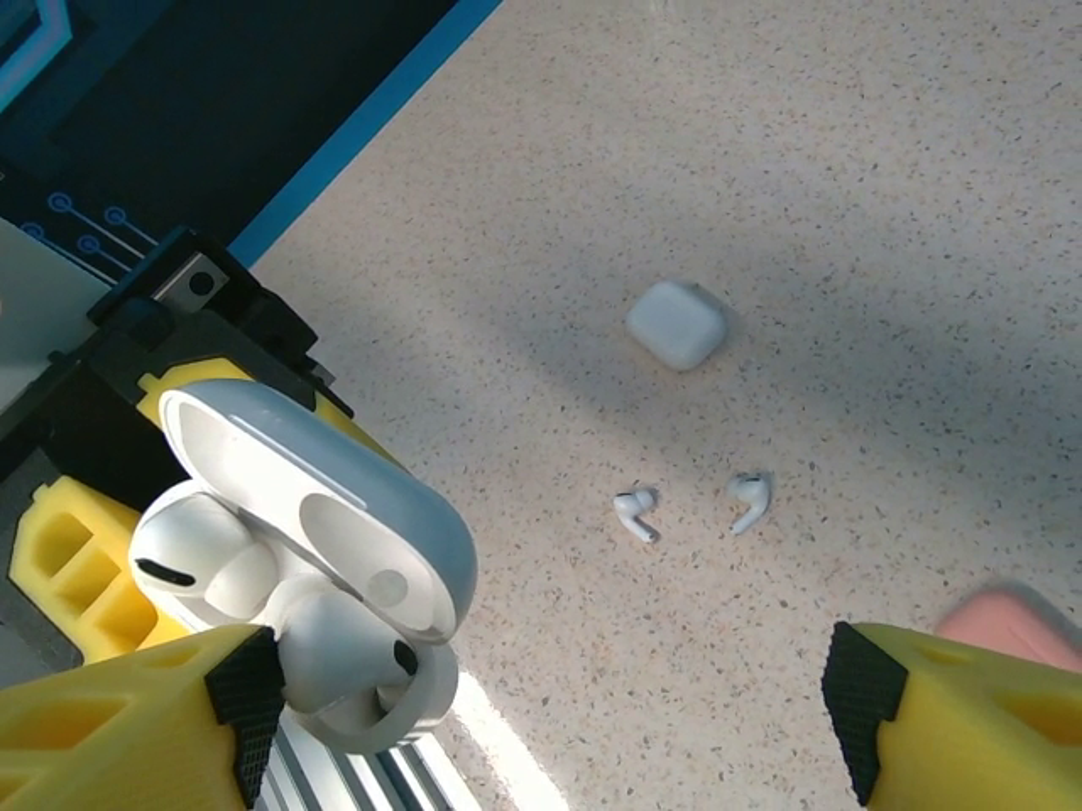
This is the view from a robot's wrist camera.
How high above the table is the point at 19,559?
Measured up from the table, the point at 19,559 is at 286 mm.
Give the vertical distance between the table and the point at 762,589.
The point at 762,589 is 0 mm above the table.
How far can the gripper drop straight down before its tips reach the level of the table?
To bring its tips level with the table, the hand must descend 269 mm.
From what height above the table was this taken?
The lens's height over the table is 360 mm.
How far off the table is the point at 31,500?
Measured up from the table, the point at 31,500 is at 286 mm.
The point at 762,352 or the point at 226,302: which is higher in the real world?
Of the point at 762,352 and the point at 226,302, the point at 226,302 is higher.
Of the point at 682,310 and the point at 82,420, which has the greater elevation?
Of the point at 682,310 and the point at 82,420, the point at 82,420 is higher.
